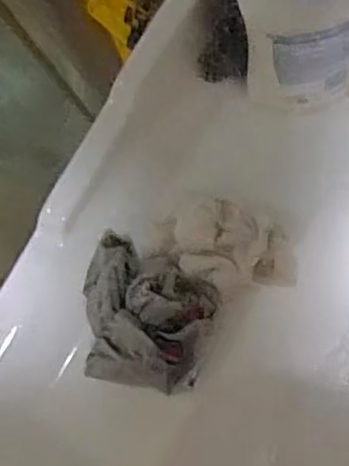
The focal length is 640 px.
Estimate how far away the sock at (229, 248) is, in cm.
46.8
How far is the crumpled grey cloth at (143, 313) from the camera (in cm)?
45.8
